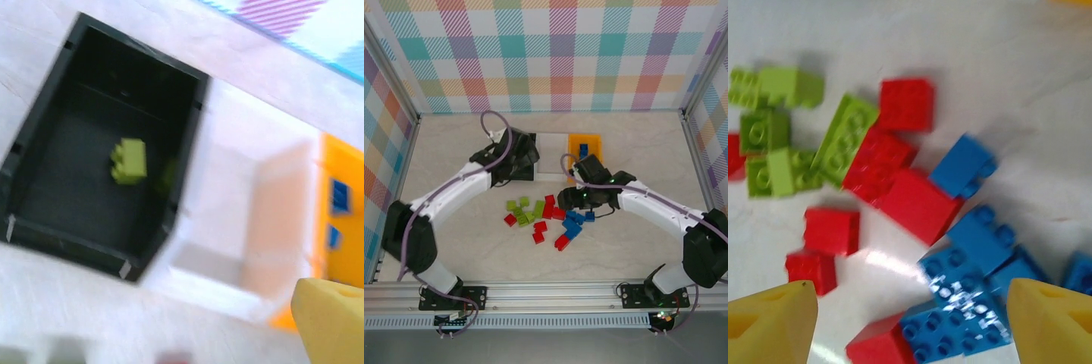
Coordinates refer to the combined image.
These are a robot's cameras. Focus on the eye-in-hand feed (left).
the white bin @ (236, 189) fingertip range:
25.5 centimetres.
